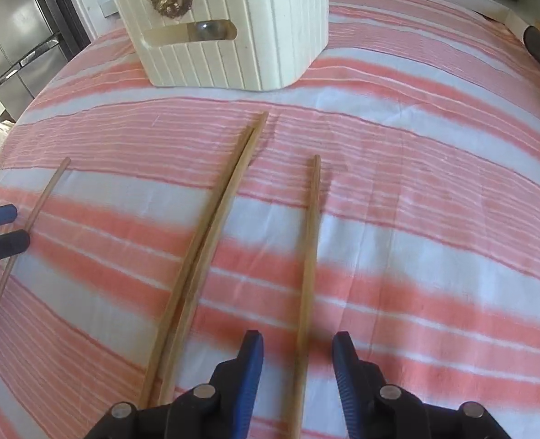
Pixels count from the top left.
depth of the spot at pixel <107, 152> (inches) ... 8.1
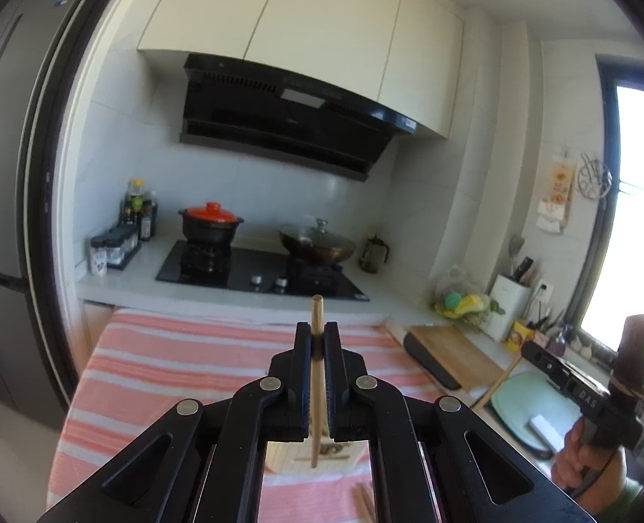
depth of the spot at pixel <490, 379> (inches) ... 23.3
